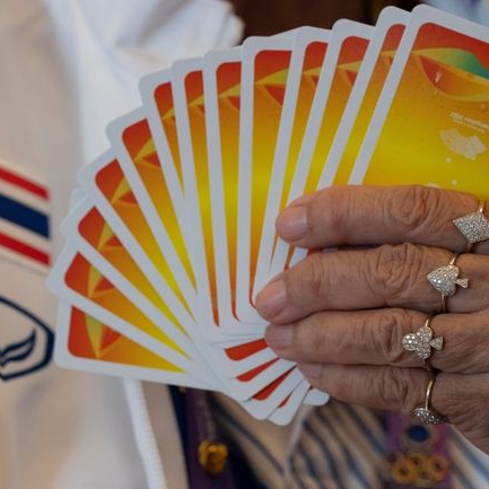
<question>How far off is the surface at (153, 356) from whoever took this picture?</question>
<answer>59.5 centimetres</answer>
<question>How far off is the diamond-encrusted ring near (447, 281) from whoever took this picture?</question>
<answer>55.9 centimetres</answer>
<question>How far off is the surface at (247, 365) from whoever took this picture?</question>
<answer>59.0 centimetres</answer>
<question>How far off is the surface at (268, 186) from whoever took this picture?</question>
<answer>57.9 centimetres</answer>
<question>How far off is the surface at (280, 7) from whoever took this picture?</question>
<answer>72.7 centimetres</answer>
